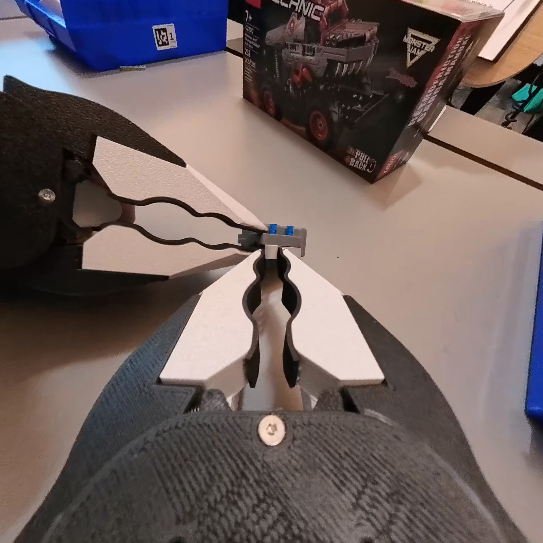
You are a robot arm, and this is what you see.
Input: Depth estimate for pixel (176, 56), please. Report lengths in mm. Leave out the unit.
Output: 424
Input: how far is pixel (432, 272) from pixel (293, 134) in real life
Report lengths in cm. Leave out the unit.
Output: 25.8
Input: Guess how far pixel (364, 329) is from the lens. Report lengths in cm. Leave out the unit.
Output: 7.9
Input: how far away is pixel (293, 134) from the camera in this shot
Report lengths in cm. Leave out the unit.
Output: 32.8
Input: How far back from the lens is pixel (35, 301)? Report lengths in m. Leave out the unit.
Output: 0.164
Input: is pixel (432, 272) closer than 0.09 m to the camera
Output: no
